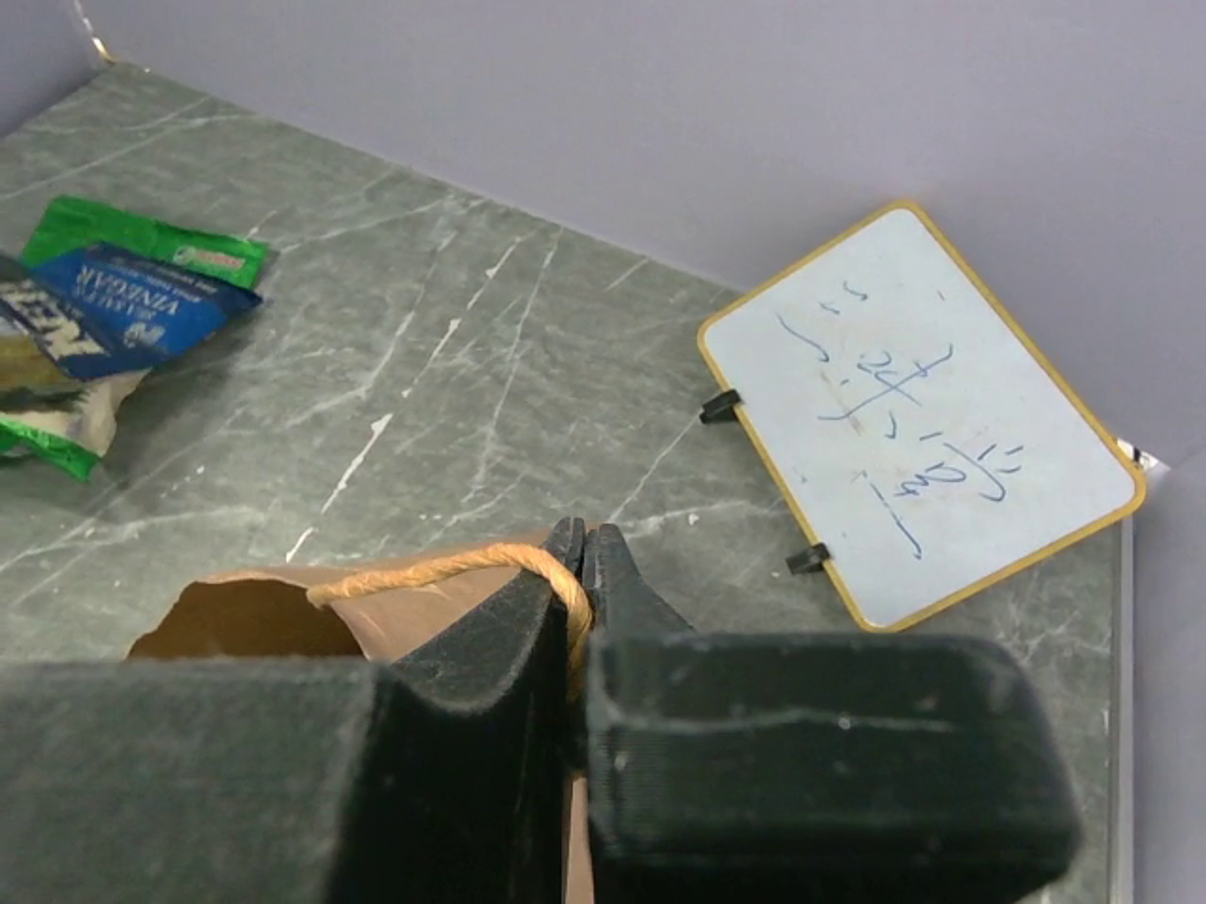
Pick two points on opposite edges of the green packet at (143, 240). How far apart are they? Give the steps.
Physical size ≈ 19.4 cm
Edges: (36, 230), (265, 252)
Size in pixels = sqrt((265 - 36)^2 + (252 - 230)^2) = 230 px
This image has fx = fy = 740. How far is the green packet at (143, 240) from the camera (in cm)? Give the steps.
Distance = focal length * physical size / size in pixels = 740 * 19.4 / 230 = 62.4 cm
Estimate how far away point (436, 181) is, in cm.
75.8
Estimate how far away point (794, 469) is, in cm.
58.2
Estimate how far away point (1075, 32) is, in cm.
46.5
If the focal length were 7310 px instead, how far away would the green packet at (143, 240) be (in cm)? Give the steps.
Distance = focal length * physical size / size in pixels = 7310 * 19.4 / 230 = 616.6 cm
